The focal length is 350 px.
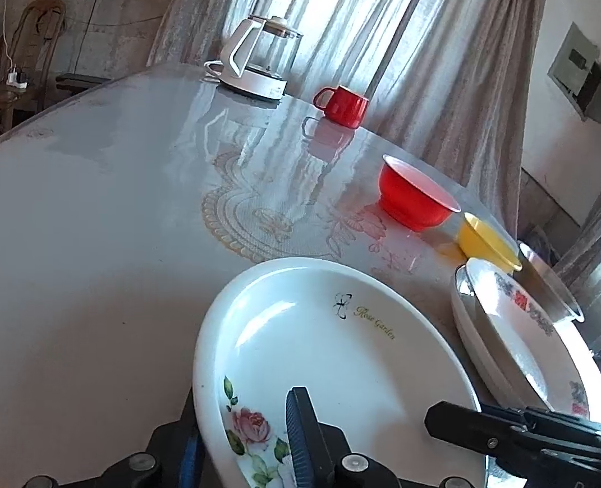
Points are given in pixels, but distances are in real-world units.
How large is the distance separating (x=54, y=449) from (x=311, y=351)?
118mm

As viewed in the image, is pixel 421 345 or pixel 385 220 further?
pixel 385 220

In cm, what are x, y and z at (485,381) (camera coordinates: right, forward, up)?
(13.9, 21.1, -9.2)

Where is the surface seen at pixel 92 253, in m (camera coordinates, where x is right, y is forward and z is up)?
(-0.107, 0.156, -0.002)

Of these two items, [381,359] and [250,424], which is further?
[381,359]

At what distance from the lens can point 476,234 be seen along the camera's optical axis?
41.9 cm

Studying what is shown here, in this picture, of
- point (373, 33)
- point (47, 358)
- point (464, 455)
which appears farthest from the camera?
point (373, 33)

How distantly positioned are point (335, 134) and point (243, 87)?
0.196 metres

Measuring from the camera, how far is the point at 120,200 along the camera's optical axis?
0.203 m

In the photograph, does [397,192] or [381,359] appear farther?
[397,192]

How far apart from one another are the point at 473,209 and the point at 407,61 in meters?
1.342

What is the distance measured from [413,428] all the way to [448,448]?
22 mm

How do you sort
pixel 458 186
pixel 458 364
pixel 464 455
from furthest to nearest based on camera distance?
pixel 458 186 > pixel 458 364 > pixel 464 455

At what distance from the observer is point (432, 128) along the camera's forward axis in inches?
72.15

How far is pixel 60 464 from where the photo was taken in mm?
74

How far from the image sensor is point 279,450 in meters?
0.111

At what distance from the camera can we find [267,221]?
25.9 cm

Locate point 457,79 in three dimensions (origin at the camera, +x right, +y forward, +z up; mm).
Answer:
(926, 1697, 979)

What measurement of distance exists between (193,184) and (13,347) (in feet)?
0.607

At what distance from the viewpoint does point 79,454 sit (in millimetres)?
81

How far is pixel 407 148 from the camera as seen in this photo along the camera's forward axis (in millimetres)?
1889

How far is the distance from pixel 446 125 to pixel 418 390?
6.425 feet

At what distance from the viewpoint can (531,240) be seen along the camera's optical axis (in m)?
2.426
